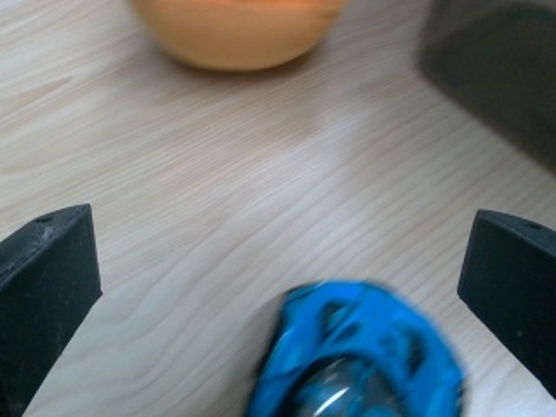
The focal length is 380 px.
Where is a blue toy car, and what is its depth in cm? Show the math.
Position in the image: (358, 360)
Edges: (270, 349), (447, 349)
Apparent span = 447 − 270 = 177 px
Physical span ≈ 6.0 cm
Distance from the camera = focal length × physical span / apparent span = 380 × 6.0 / 177 = 12.9 cm
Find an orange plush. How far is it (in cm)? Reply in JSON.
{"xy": [226, 35], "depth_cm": 18.4}
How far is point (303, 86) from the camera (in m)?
0.230
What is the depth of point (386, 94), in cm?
22.3
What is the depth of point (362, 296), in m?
0.137
